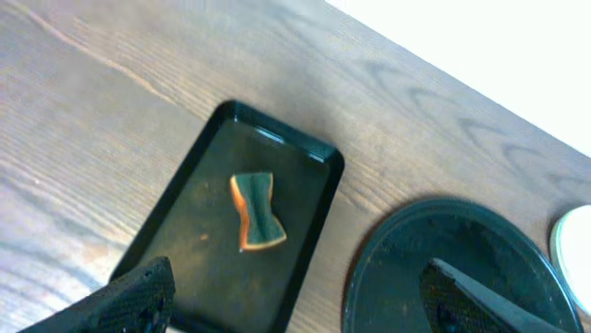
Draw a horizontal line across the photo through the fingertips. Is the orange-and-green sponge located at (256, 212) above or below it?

above

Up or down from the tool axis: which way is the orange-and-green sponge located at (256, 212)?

down

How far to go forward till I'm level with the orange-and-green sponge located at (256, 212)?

231 millimetres

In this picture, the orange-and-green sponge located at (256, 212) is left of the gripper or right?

left

